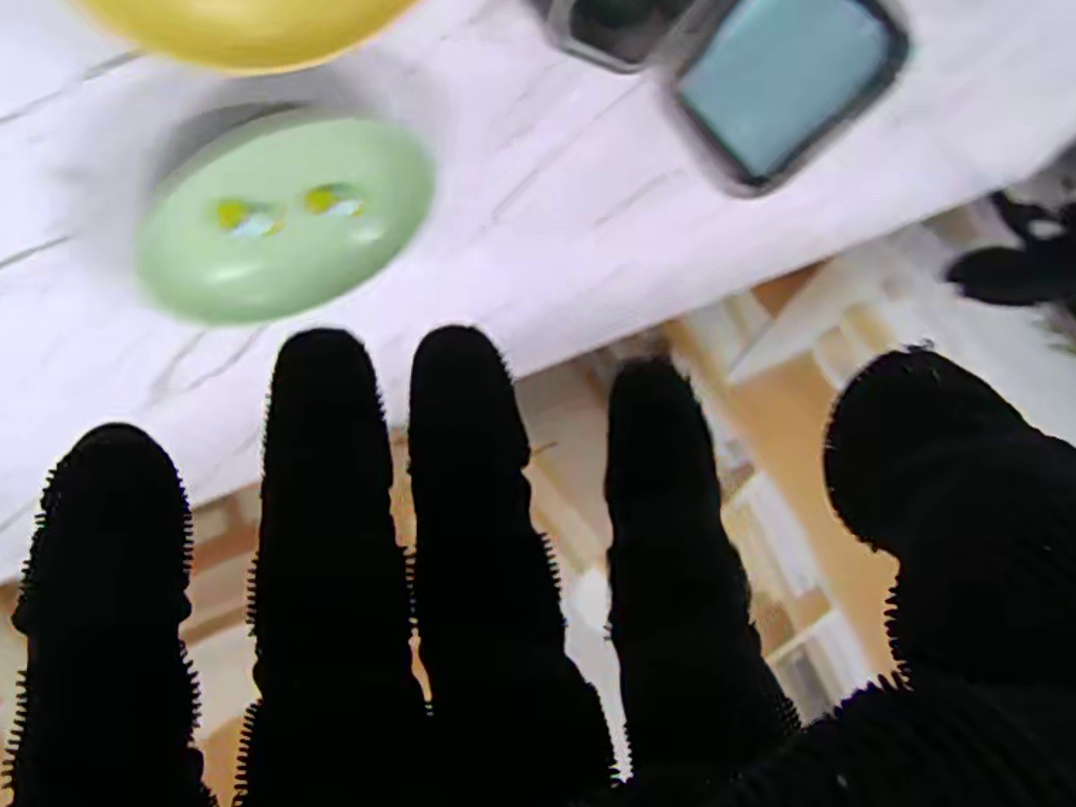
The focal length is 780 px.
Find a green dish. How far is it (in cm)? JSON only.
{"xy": [289, 213], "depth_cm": 25.3}
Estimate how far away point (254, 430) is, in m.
0.389
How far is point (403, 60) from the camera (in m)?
0.228
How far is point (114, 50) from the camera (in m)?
0.181
